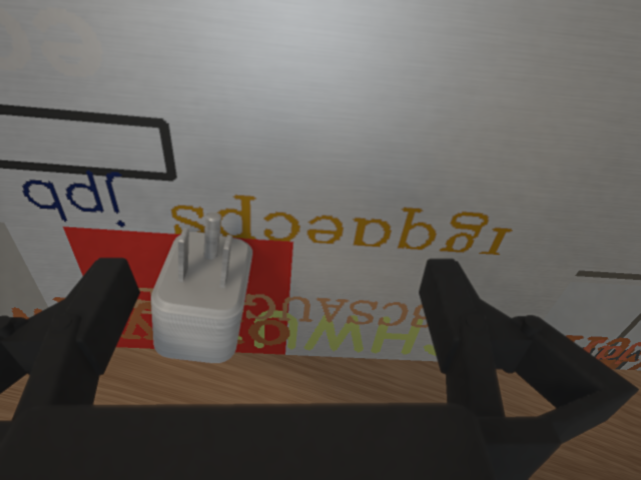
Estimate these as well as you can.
Input: how far away is the plug at pixel (200,296) from the camera in this shot
Output: 4.7 inches
Input: Please report the distance between the lens and pixel (443,65).
Output: 4.2 inches
Input: Calculate the distance from pixel (453,163) to the plug at pixel (200,296).
Output: 3.6 inches
Input: I want to know how far pixel (571,73) is from the camera.
Output: 4.3 inches
Input: How much farther away does pixel (299,296) sit than pixel (201,159)?
Output: 1.6 inches
Input: what is distance of pixel (469,236) to the camera
Output: 5.8 inches
